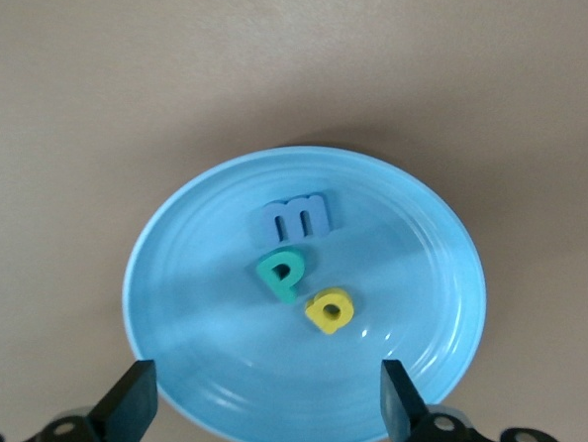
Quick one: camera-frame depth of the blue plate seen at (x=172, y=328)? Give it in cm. I'd estimate 22.3cm.
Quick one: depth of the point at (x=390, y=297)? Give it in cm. I'd estimate 22.1cm.
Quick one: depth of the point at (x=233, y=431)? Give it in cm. I'd estimate 23.8cm.
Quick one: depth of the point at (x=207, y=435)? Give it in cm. I'd estimate 27.1cm.
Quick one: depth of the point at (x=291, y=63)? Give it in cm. I'd estimate 18.5cm.
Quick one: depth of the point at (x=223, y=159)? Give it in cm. I'd estimate 20.2cm.
